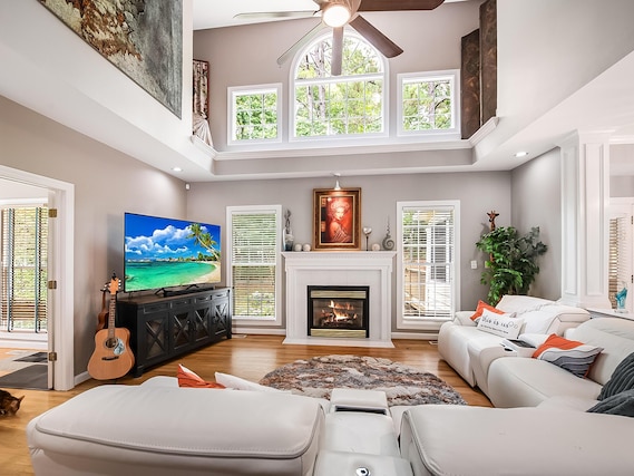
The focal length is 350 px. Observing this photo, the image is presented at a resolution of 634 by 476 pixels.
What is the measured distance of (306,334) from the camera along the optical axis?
5.23 m

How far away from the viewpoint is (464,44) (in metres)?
5.00

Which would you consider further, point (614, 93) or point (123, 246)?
point (123, 246)

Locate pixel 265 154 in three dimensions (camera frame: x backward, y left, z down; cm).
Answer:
(-514, 77, -125)

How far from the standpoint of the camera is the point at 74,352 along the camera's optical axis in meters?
3.37

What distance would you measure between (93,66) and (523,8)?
3820 millimetres

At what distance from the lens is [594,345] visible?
262cm

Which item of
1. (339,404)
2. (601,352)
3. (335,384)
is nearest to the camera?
(339,404)

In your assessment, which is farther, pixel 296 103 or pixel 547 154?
pixel 296 103

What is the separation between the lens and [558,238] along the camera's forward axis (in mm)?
4007

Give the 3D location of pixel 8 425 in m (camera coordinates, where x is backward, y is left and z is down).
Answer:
(-2.56, 2.37, 1.44)

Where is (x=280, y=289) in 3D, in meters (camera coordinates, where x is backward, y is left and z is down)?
(-5.60, 0.61, 0.83)

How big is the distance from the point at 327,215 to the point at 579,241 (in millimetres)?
3153

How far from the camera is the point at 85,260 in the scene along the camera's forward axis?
3531mm

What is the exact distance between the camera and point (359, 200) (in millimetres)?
5438

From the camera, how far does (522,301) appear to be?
4022 mm

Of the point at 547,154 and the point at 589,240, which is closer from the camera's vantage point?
the point at 589,240

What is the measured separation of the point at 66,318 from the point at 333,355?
297cm

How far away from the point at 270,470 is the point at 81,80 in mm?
2990

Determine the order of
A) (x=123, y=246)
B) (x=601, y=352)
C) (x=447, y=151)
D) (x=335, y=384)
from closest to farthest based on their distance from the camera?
(x=601, y=352), (x=335, y=384), (x=123, y=246), (x=447, y=151)

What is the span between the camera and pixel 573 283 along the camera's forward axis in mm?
3647

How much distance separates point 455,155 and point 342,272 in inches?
91.1

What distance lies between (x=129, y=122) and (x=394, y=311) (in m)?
4.32
